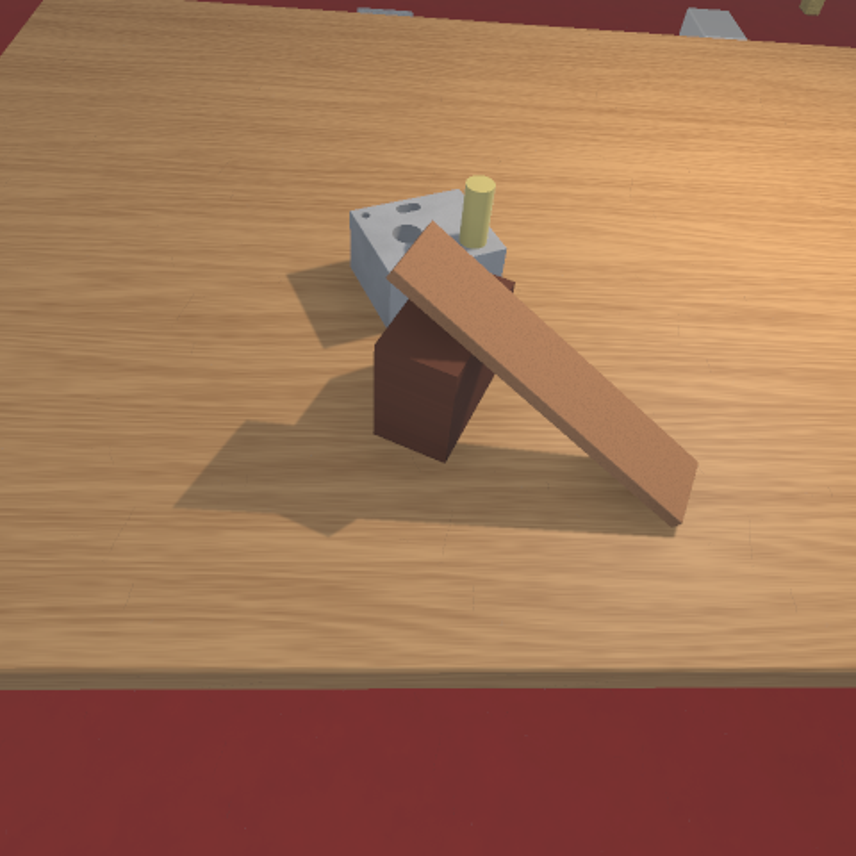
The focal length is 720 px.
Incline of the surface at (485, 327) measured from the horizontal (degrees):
30°
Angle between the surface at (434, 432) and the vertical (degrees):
0°
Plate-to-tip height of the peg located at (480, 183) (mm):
49 mm
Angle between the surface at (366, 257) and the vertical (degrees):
1°
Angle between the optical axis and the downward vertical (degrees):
39°
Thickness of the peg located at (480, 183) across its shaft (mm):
22 mm
